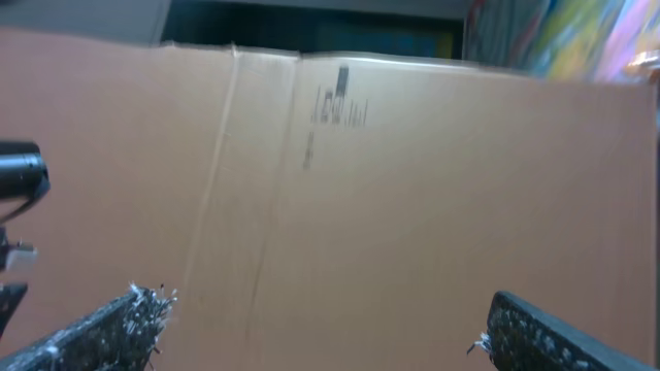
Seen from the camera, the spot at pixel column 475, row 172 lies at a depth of 0.616 m.
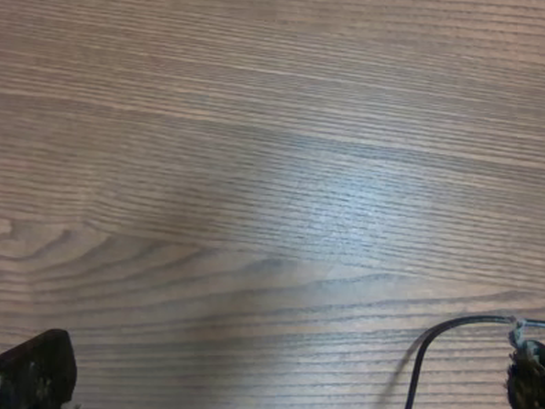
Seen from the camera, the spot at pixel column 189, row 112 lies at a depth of 0.326 m.
